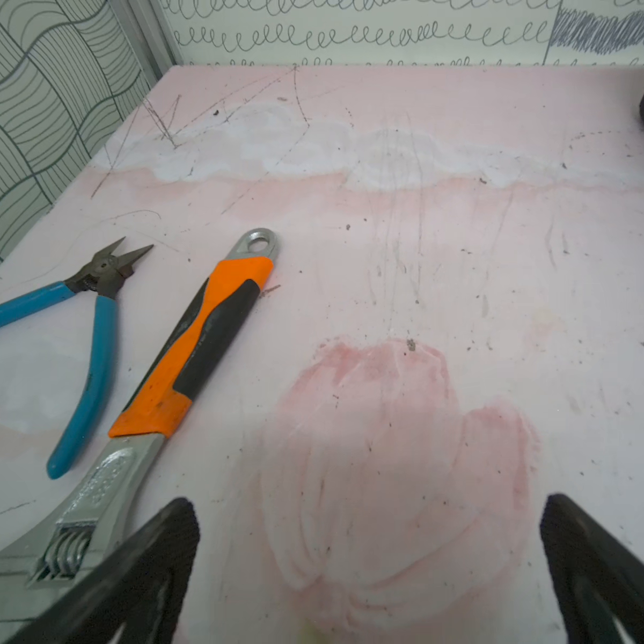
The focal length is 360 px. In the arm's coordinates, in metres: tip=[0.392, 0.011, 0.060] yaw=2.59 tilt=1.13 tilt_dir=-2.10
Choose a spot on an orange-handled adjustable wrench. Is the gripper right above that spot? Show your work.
Orange-handled adjustable wrench: pixel (190, 357)
Going straight down, the gripper lands at: (376, 544)
Error right in the image ≈ -0.082 m
Error up in the image ≈ 0.066 m
Image right, in the arm's axes = (cos(yaw), sin(yaw)) = (cos(2.59), sin(2.59)) = (-0.852, 0.524)
Image up, in the arm's axes = (-sin(yaw), cos(yaw)) = (-0.524, -0.852)
Move = error right × image right + error up × image up = -0.082 × (-0.852, 0.524) + 0.066 × (-0.524, -0.852) = (0.035, -0.099) m
Target = tip + move = (0.392, 0.011) + (0.035, -0.099) = (0.427, -0.088) m
Length of the move = √(0.035² + (-0.099)²) = 0.105 m
Lined up (within 0.02 m)? 0.105 ≥ 0.02, so no
